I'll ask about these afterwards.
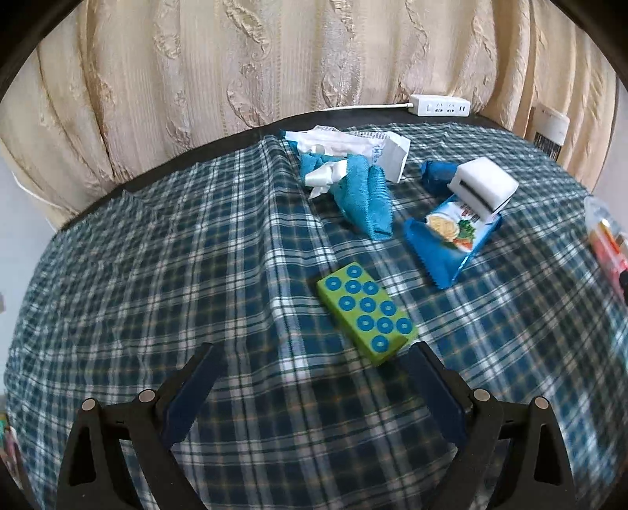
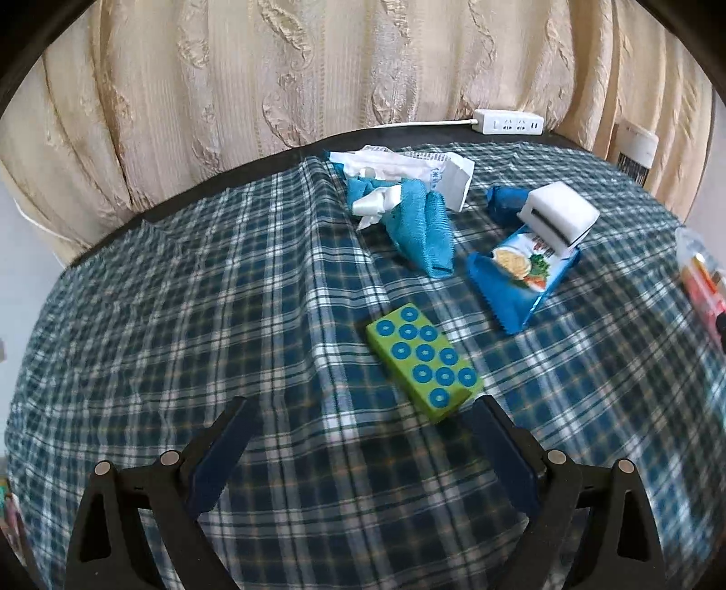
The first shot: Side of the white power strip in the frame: right.
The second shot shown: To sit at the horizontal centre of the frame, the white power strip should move left.
